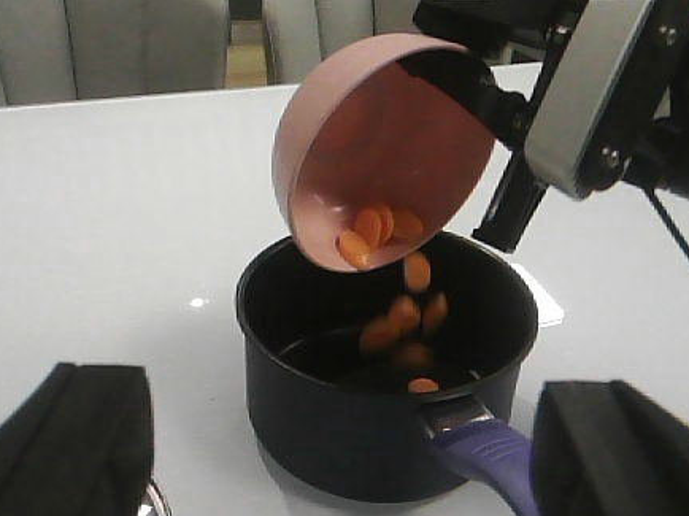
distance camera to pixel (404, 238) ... 18 inches
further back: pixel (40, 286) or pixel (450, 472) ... Pixel (40, 286)
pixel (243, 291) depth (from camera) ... 17 inches
